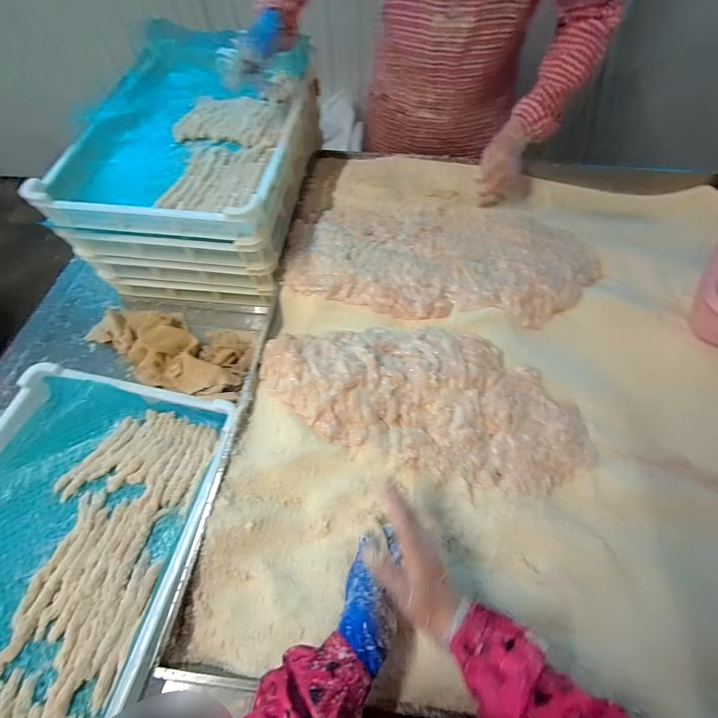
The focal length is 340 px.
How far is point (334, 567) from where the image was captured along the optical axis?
45.5 cm

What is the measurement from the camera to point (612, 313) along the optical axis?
0.656 m

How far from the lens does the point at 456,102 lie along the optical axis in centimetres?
83.3

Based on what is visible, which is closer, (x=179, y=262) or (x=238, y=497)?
(x=238, y=497)

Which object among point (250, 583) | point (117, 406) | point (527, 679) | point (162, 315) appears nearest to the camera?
point (527, 679)

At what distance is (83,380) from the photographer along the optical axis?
60.3 cm

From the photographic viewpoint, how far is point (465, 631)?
1.032 ft

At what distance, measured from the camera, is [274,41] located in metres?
0.699

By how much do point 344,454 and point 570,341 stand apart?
1.598 feet

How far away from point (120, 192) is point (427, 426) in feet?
2.335

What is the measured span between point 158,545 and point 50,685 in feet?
0.602

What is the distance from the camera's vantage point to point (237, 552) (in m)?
0.459

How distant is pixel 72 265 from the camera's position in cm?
79.8

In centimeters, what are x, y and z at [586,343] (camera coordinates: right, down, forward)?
(43.7, -2.9, 65.7)

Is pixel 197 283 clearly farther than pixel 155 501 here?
Yes

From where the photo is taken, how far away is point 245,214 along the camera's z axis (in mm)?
549

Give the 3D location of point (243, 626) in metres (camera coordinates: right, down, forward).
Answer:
(-0.142, 0.331, 0.415)

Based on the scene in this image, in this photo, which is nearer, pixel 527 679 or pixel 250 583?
pixel 527 679

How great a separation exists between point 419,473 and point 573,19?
3.025 feet

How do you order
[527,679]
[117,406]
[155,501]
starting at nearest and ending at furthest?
[527,679] < [155,501] < [117,406]

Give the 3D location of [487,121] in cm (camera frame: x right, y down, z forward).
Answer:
(32.7, -60.0, 88.5)

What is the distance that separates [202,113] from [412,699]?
1.053 metres

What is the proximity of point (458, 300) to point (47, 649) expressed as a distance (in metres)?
0.808
